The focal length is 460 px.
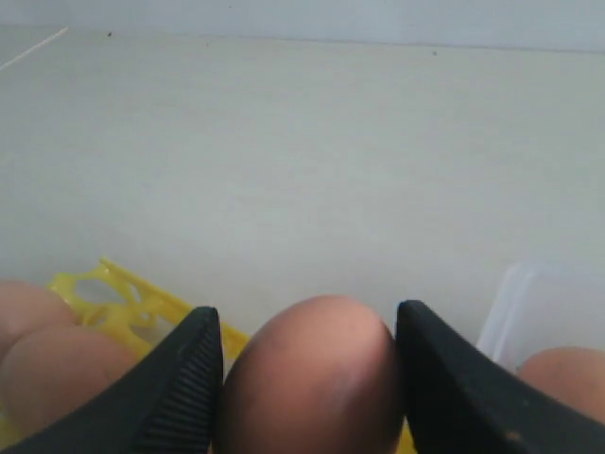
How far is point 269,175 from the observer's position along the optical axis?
0.318 metres

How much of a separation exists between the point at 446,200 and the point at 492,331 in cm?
8.4

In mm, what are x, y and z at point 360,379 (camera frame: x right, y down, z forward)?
(13, 36, 99)

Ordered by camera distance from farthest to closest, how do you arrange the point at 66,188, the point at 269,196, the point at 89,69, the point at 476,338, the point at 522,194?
the point at 89,69, the point at 66,188, the point at 269,196, the point at 522,194, the point at 476,338

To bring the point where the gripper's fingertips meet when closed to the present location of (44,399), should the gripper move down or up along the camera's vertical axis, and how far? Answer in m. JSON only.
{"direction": "down", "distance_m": 0.024}

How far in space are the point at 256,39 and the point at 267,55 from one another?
0.147 ft

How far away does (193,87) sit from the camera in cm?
44.8

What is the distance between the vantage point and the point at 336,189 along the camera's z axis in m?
0.291

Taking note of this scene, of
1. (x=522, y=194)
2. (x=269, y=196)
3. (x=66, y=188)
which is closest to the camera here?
(x=522, y=194)

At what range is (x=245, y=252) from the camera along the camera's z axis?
0.271m

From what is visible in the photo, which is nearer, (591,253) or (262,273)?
(591,253)

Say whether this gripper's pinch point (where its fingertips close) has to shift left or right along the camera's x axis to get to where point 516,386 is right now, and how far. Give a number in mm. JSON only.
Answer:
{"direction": "right", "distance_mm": 34}

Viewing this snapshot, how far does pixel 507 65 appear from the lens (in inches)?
13.35

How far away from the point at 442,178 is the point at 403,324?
0.181 metres

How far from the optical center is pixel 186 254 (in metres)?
0.282

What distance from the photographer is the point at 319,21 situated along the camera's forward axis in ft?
1.427

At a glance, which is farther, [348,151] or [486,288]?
[348,151]

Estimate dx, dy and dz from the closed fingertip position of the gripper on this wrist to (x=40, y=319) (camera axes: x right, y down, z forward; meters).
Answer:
(-0.101, 0.009, 0.059)

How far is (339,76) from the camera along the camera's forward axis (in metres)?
0.391

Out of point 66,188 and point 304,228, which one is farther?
point 66,188

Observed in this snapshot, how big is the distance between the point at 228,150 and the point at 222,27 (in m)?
0.221

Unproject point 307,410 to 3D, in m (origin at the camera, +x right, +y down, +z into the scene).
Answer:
(0.001, 0.041, 0.095)

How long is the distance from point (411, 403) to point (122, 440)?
0.066 metres

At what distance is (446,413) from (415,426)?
23mm

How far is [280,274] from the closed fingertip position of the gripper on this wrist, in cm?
13.2

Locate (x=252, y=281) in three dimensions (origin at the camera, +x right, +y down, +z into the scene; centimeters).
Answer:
(-2.6, 4.0, 25.3)

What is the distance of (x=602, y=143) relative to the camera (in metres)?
0.262
